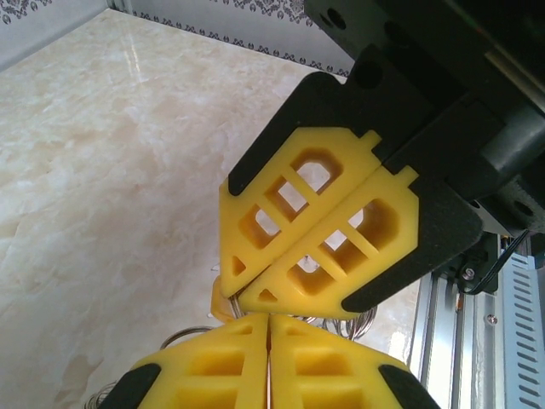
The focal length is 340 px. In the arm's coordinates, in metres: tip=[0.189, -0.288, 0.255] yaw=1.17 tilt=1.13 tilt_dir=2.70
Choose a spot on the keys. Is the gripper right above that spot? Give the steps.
Keys: at (236, 307)
Where the gripper would land: below the image
Gap right in the image ≈ -0.009 m
Gap up in the image ≈ 0.009 m
Image right, in the arm's axes = (cos(yaw), sin(yaw)) = (cos(1.17), sin(1.17)) = (0.390, 0.921)
Image up, in the arm's axes = (-sin(yaw), cos(yaw)) = (-0.921, 0.390)
Move = gap right × image right + gap up × image up = -0.009 × (0.390, 0.921) + 0.009 × (-0.921, 0.390) = (-0.012, -0.005) m
Target = tip + move = (0.189, -0.288) + (-0.012, -0.005) = (0.177, -0.293) m
Distance to move = √((-0.012)² + (-0.005)²) = 0.013 m
Lined up (within 0.02 m)? 0.013 < 0.02, so yes
